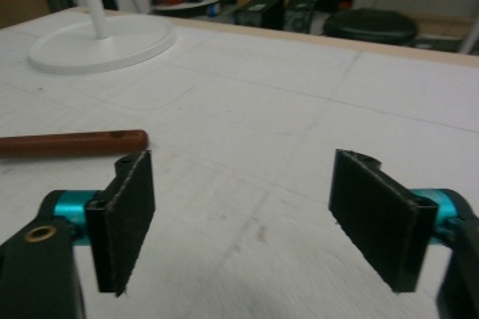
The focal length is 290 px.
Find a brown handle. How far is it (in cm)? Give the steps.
Position in the image: (116, 142)
Edge pixels: (65, 134), (67, 156)
Span in the image = sqrt((67 - 65)^2 + (156 - 134)^2) = 22 px
True span ≈ 1.6 cm
Depth = focal length * true span / span in the image = 290 * 1.6 / 22 = 21.1 cm
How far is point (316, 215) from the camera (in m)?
0.17
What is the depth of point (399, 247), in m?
0.07
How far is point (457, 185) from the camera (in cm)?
18.2
